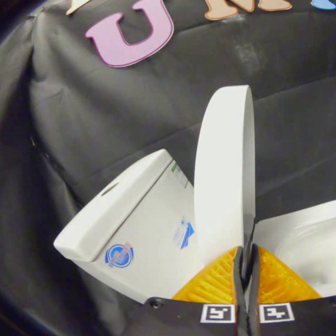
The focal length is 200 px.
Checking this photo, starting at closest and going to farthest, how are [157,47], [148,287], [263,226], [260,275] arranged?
[260,275], [148,287], [263,226], [157,47]

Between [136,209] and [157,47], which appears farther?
[157,47]

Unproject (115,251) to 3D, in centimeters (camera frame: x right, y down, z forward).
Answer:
(-9.1, 13.7, 27.1)

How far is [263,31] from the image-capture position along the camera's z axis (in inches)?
18.17

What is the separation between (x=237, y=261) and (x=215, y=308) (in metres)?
0.05

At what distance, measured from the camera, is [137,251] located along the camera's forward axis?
0.30 meters

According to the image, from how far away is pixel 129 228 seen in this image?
30.6 centimetres

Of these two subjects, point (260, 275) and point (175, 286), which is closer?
point (260, 275)

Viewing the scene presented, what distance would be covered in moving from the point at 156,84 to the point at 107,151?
29.1cm

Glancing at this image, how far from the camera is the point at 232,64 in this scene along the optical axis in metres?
0.53

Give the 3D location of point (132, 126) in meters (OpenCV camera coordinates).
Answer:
(-0.124, -0.152, 0.639)

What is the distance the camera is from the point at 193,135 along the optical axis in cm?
62.9

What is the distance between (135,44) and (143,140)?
1.249ft

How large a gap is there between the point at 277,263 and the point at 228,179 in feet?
0.23

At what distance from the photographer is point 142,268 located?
0.947 ft

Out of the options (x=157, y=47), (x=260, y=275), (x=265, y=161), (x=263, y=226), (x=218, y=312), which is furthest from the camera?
(x=265, y=161)

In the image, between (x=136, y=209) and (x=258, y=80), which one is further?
(x=258, y=80)

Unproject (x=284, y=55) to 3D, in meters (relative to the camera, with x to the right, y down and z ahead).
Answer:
(0.344, -0.461, 0.489)

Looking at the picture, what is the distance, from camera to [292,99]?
0.55 meters

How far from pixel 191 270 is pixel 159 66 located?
2.096 ft

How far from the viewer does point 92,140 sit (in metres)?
0.66

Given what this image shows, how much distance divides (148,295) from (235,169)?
0.979 feet

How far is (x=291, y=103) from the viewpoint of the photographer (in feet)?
1.82
